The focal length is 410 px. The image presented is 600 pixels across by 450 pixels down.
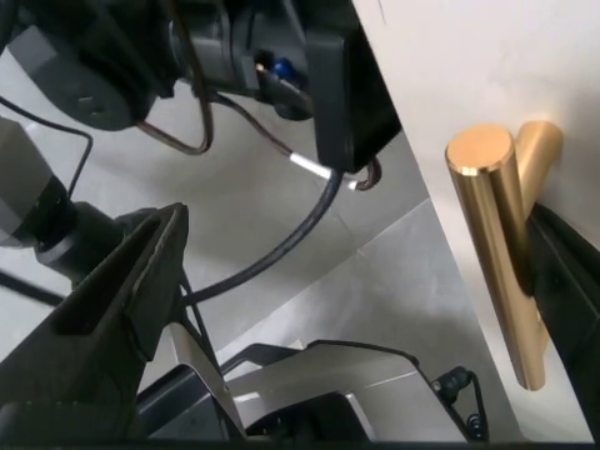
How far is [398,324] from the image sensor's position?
2.646 ft

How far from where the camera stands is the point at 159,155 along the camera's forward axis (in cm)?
65.8

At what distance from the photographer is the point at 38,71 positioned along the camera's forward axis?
0.306m

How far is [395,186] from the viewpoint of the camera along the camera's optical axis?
844 mm

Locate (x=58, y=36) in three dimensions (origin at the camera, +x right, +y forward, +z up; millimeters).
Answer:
(-166, 285, 130)

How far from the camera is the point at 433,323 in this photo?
770 millimetres

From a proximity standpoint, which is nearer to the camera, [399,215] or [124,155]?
[124,155]

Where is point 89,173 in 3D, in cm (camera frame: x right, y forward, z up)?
(-33.0, 65.2, 8.2)

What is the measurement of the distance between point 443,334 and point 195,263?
498mm

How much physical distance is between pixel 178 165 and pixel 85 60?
1.254ft

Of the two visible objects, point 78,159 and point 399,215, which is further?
point 399,215

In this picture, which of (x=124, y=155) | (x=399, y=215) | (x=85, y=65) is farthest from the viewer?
(x=399, y=215)

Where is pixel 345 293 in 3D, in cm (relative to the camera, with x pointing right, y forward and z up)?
(10.3, 91.1, -15.2)

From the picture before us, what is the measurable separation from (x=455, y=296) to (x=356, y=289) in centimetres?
21.7

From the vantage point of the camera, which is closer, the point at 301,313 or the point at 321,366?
the point at 321,366

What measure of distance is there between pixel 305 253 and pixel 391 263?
190 millimetres

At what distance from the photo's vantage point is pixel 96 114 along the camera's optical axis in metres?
0.328

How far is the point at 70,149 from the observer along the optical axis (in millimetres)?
632

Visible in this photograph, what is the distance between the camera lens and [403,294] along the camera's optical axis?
834mm

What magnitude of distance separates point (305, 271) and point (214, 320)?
24.3 cm

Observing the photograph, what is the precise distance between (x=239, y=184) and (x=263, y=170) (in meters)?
0.049

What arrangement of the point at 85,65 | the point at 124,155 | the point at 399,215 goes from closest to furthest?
the point at 85,65 < the point at 124,155 < the point at 399,215

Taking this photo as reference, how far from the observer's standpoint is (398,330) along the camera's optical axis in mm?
801
